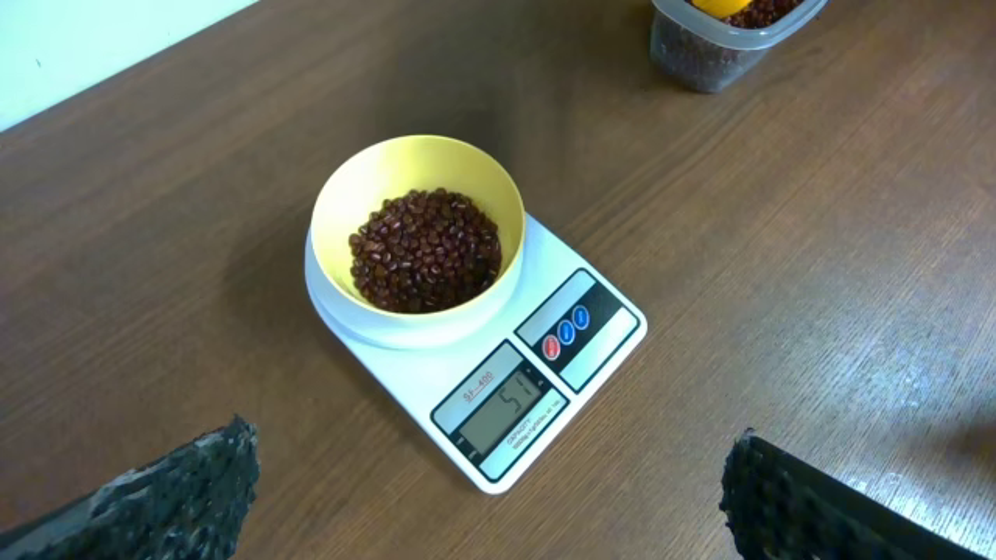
**Tell me the sideways offset of the bowl near (413, 162) relative to the end effector. Measure in cm.**
left 5

**What's the remaining forward stroke to the bowl near (413, 162)? Measure in cm. Leave out the unit.**
25

**gripper pushed 11 cm where it points... still short of the scale near (492, 391)? (yes/no)**
Yes

